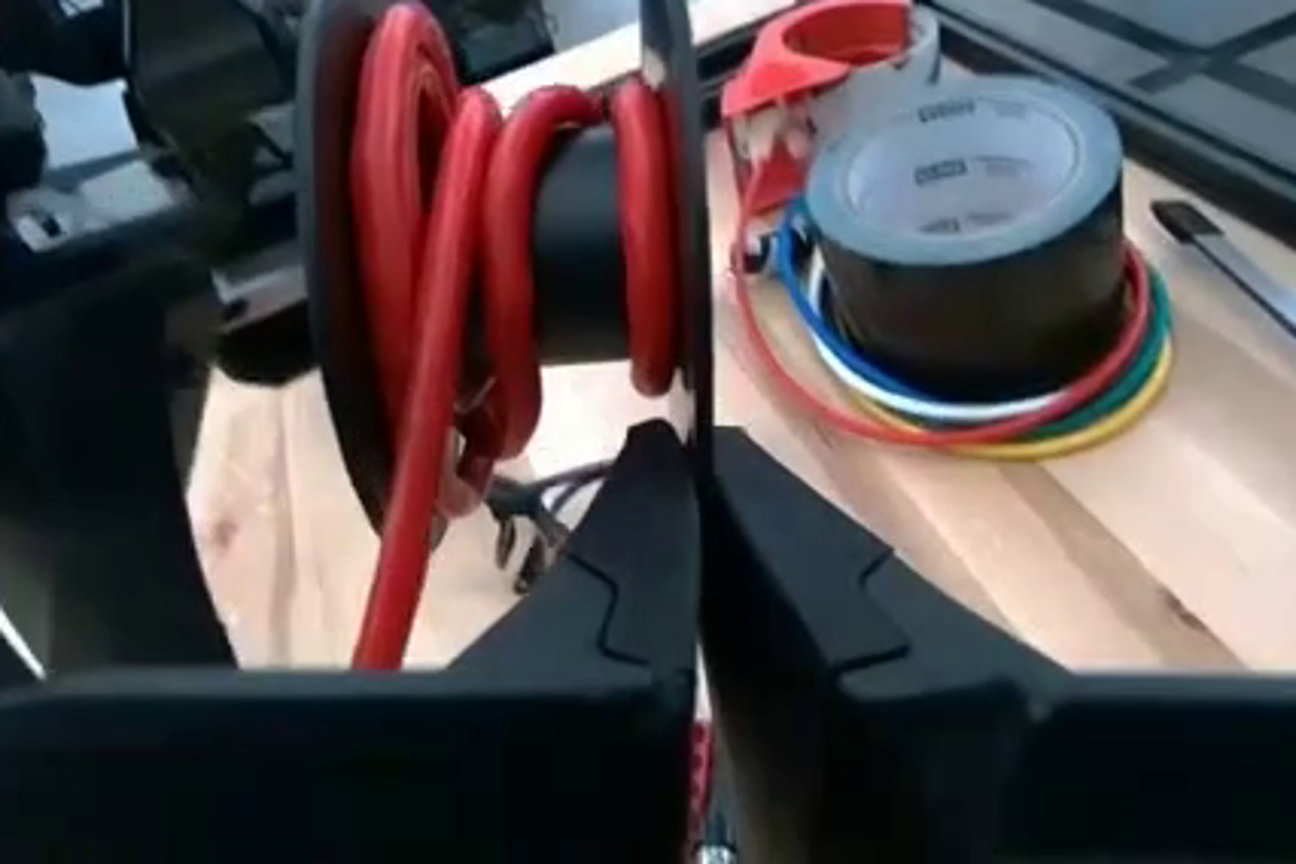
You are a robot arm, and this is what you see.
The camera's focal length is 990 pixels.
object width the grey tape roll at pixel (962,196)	9.6 cm
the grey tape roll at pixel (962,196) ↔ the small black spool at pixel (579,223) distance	28.3 cm
